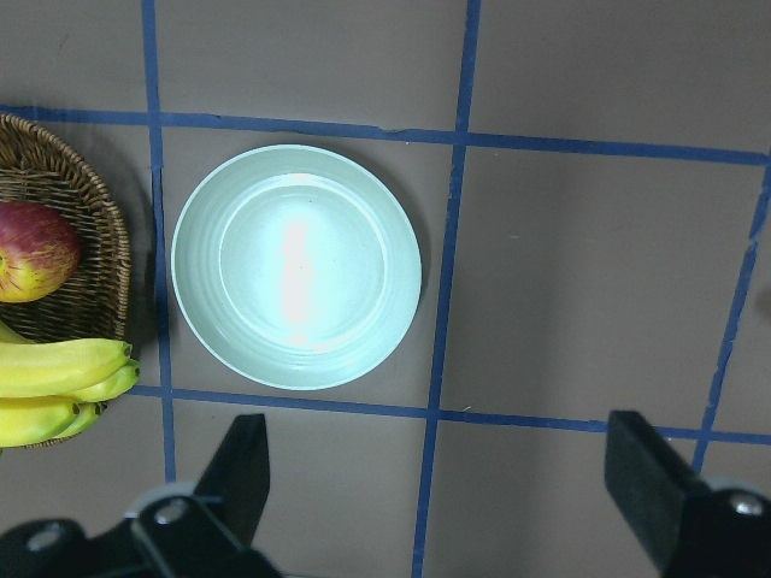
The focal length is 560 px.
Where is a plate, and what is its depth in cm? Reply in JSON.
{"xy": [295, 255], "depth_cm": 45.4}
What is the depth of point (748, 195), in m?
0.44
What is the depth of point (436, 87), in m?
0.42
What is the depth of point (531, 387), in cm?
48.6
